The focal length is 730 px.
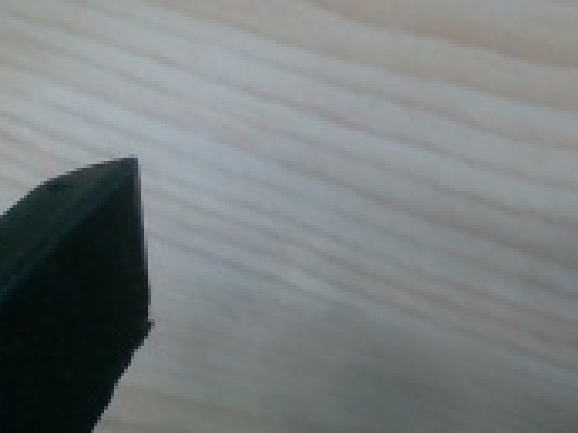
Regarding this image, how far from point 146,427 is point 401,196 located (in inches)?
2.47

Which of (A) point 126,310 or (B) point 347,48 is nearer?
(A) point 126,310

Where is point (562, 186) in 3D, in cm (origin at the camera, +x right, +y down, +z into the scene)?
(5.4, -0.6, 14.0)

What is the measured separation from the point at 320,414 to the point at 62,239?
0.065 metres

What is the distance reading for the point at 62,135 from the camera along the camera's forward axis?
162 mm

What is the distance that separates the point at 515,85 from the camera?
0.152 m

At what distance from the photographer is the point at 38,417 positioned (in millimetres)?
73

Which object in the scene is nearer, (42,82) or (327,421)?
(327,421)

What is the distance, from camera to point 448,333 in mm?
129

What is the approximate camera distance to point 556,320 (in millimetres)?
128

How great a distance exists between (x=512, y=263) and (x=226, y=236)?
0.180 feet

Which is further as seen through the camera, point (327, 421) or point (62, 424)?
point (327, 421)

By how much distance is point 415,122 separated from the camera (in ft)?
0.497

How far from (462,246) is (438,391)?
2.8 cm

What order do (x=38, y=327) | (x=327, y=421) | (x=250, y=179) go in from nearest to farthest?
(x=38, y=327), (x=327, y=421), (x=250, y=179)

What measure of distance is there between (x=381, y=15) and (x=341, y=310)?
0.240 ft

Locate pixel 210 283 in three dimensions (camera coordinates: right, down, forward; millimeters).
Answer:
(-14, 12, 140)

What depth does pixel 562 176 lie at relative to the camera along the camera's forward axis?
0.462 feet

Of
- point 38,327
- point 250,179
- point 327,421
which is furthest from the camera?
point 250,179

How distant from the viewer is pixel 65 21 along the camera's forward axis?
17.8 cm

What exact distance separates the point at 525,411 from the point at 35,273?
8.5cm

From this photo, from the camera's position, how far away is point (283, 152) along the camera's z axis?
152 millimetres

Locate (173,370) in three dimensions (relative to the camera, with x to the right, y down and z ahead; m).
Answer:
(-0.020, 0.027, 0.134)
